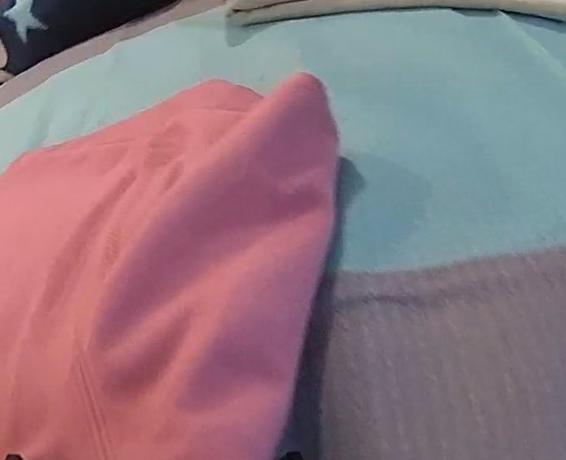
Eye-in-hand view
From where the picture was taken, the point at x=282, y=72 is about 24 centimetres away.
From the viewpoint of this photo, the point at x=363, y=29 is 26 centimetres away.
Along the camera's viewing axis, the point at x=474, y=57 is 23 centimetres out.
